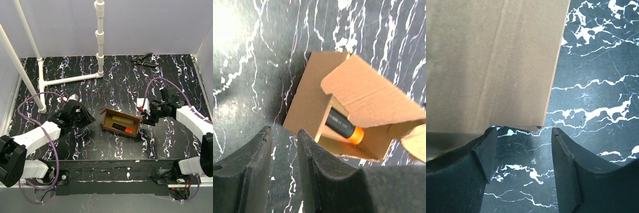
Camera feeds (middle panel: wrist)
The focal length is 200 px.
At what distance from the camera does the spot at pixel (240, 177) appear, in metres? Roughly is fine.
The depth is 0.05 m.
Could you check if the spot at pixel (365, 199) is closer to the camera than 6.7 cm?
Yes
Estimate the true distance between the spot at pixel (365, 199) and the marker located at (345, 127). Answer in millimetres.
About 232 mm.
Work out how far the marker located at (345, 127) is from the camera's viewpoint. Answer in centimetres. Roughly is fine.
The depth is 26 cm.
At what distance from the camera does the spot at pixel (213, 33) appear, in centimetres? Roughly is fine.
It's about 14 cm away.
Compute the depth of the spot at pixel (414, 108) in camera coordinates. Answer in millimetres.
I'd estimate 159 mm.
